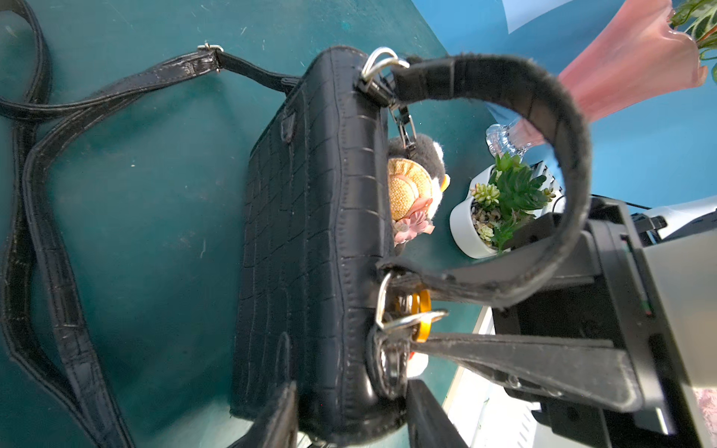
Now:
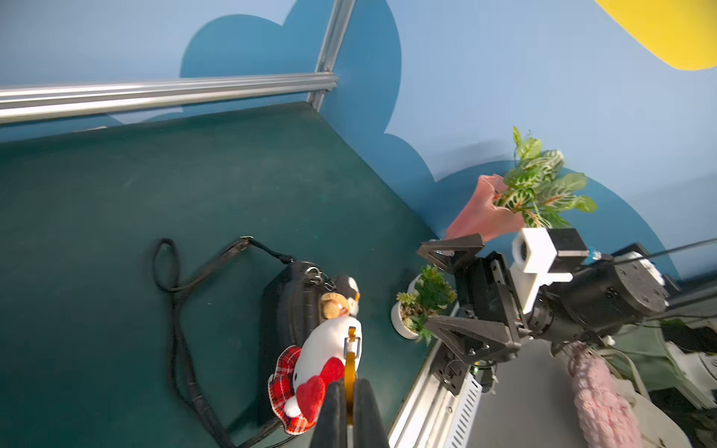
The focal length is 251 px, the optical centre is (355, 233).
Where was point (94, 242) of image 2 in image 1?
out of view
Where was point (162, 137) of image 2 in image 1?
out of view
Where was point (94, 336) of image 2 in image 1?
out of view
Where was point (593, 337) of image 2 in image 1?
out of view
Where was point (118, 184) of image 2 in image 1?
out of view
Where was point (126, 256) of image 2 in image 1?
out of view
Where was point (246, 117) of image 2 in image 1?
out of view
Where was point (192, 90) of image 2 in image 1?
out of view
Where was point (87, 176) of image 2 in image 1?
out of view
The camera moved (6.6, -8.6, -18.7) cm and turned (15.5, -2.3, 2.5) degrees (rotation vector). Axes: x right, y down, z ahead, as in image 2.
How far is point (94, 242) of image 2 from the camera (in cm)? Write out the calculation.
Same point in image 1: out of view, so can't triangulate
Depth by eye ≈ 35.0 cm
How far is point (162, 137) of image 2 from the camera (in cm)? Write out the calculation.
Same point in image 1: out of view, so can't triangulate
Depth by eye ≈ 47.9 cm
